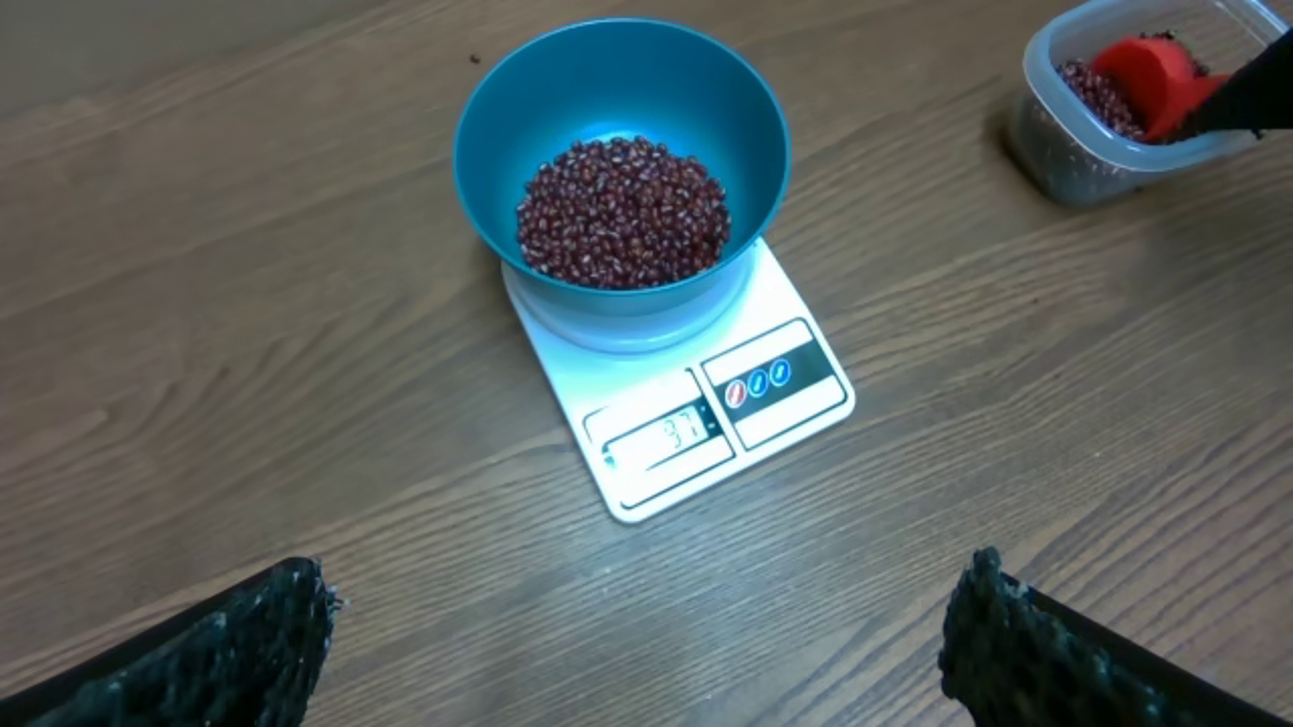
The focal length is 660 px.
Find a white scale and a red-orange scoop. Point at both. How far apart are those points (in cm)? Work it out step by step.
White scale: at (702, 384), depth ≈ 36.6 cm
Red-orange scoop: at (1146, 63), depth ≈ 39.1 cm
Gap in the image plane ≈ 33.2 cm
Depth gap = 39.1 - 36.6 = 2.5 cm
Distance = √(gap in the image plane² + depth gap²) = √(33.2² + 2.5²) = 33.3 cm
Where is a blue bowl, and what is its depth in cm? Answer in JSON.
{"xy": [621, 77], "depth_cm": 37.7}
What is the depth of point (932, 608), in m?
0.34
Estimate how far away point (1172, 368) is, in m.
0.39
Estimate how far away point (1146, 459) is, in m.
0.37
